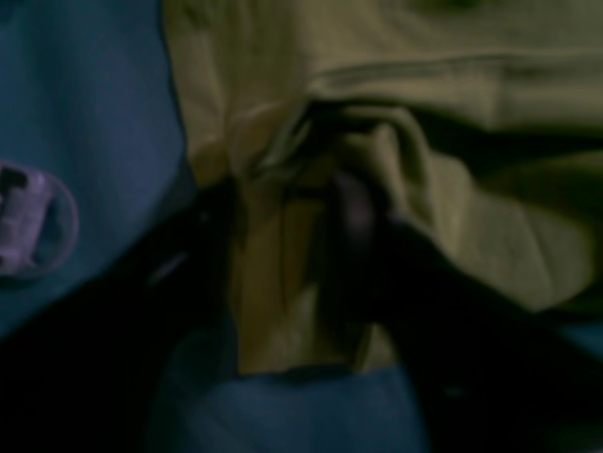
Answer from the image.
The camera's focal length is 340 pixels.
What's the z-distance of pixel 254,19 from the camera in cm?
=> Approximately 14 cm.
Pixel 116,228 nearer to the lens than pixel 528,220? True or false?
=> false
Is pixel 153,44 at a shallower depth than pixel 468,172? True or false?
=> false
Please estimate how far pixel 528,220 lies from pixel 240,62. Use cm.
=> I'd say 13 cm.
Estimate the camera's range to pixel 479,119. Use cm.
=> Around 13 cm.
Work out how far pixel 479,119 is from pixel 116,228. Use cm.
=> Around 16 cm.
How far off is pixel 240,62 from whoever took this picture in cm?
=> 14 cm, roughly.
